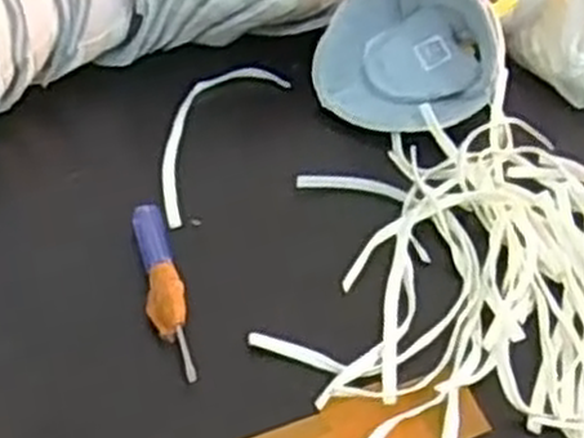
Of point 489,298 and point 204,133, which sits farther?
point 204,133

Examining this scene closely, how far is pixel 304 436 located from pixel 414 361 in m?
0.08

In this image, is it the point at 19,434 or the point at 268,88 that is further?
the point at 268,88

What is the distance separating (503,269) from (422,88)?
174 millimetres

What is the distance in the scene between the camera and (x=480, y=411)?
1.547 feet

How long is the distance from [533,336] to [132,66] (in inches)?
13.23

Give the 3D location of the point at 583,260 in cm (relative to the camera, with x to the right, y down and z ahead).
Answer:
(16.4, 2.4, 54.2)

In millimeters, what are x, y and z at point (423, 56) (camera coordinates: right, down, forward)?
(91, -112, 672)

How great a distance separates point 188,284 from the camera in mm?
524

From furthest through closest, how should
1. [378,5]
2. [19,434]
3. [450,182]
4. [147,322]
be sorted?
[378,5]
[450,182]
[147,322]
[19,434]

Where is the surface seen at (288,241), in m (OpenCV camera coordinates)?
(-0.002, 0.013, 0.553)

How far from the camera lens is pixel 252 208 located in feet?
1.88

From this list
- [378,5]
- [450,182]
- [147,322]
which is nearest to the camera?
[147,322]

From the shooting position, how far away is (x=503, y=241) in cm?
54.9

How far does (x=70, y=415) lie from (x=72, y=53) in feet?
0.87

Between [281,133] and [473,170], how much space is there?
0.13 m

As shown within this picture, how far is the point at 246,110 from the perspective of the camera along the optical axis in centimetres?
63.9

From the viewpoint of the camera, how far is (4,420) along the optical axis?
44.9cm

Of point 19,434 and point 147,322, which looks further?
point 147,322

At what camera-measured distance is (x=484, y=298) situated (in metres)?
0.52

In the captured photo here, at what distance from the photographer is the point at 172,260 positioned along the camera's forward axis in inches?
20.38

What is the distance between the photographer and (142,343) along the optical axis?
490mm

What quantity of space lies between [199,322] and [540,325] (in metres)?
0.18
